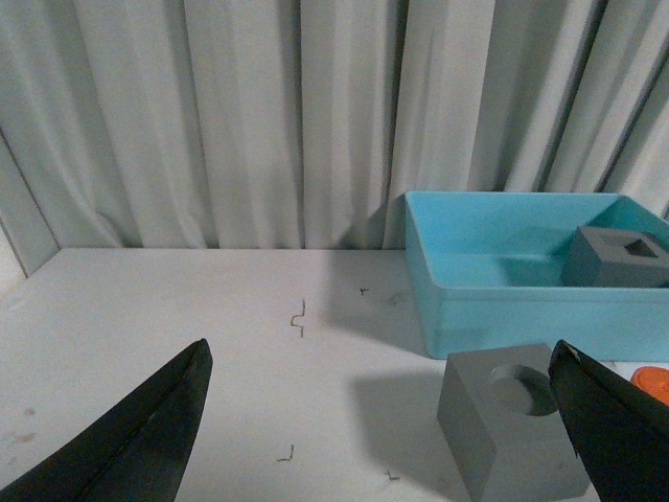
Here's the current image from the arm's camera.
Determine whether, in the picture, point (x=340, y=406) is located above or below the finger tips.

below

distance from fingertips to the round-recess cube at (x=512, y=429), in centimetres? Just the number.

24.0

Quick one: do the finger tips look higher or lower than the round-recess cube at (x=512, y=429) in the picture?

higher

